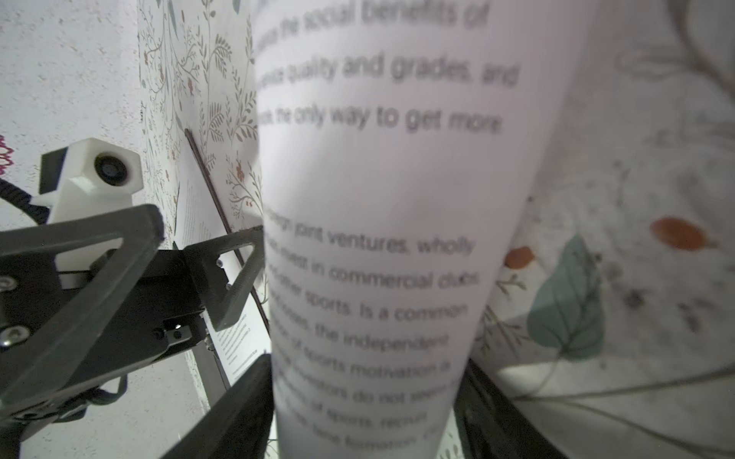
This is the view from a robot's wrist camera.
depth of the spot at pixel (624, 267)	59 mm
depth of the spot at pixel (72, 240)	109 mm
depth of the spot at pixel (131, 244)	105 mm
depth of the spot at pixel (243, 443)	72 mm
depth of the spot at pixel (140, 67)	372 mm
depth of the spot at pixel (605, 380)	65 mm
